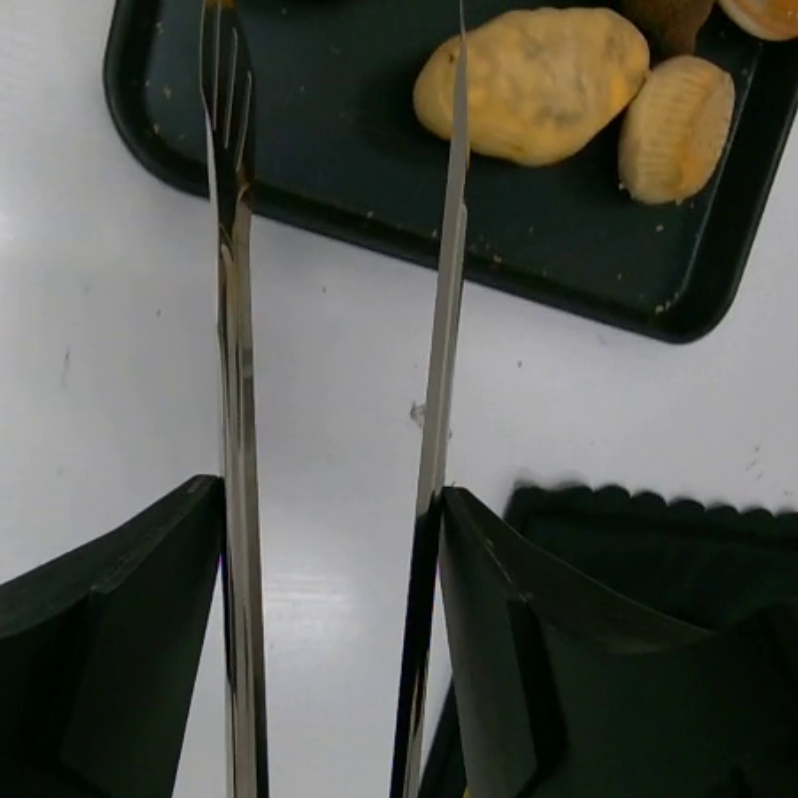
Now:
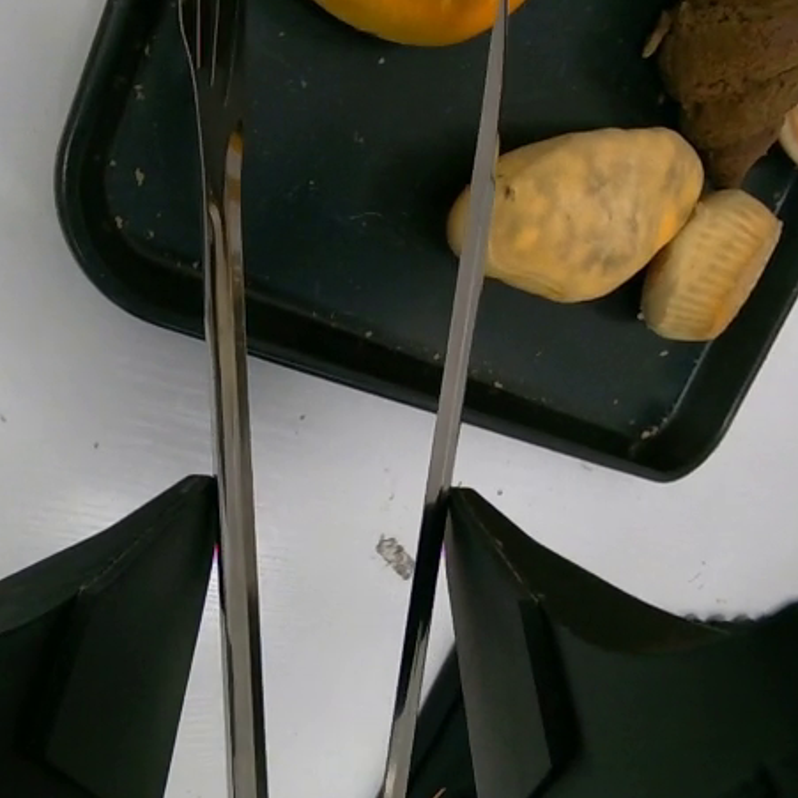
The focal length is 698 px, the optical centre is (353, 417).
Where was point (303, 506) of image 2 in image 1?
[337, 372]
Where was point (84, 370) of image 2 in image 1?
[143, 250]
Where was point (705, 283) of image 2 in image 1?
[664, 136]
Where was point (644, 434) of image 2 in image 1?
[658, 308]
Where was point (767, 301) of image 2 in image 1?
[753, 168]
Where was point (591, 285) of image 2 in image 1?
[550, 140]
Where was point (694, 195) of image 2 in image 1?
[641, 63]
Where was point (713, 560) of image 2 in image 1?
[768, 446]
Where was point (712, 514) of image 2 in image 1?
[754, 395]
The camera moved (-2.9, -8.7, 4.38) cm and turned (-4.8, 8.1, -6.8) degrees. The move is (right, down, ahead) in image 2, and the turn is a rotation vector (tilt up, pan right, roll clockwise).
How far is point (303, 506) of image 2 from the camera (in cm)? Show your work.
In image 1: (337, 372)
Lens distortion: small
Without the rotation = (337, 372) rotated by (4.8, -8.1, 6.8) degrees = (246, 304)
Shift in y = 304 - 506 = -202 px
Pixels from centre = 304 - 417 = -113 px
Depth = (focal length × move down - pixels from centre × move ahead) / shift = (698 × (-8.7) - (-113) × 4.38) / (-202) = (-6072.6 - (-494.94)) / (-202) = -5577.66 / (-202) = 27.6 cm
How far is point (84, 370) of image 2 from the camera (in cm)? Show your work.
In image 1: (143, 250)
Lens distortion: small
Without the rotation = (143, 250) rotated by (4.8, -8.1, 6.8) degrees = (50, 144)
Shift in y = 144 - 370 = -226 px
Pixels from centre = 144 - 417 = -273 px
Depth = (focal length × move down - pixels from centre × move ahead) / shift = (698 × (-8.7) - (-273) × 4.38) / (-226) = (-6072.6 - (-1195.74)) / (-226) = -4876.86 / (-226) = 21.6 cm
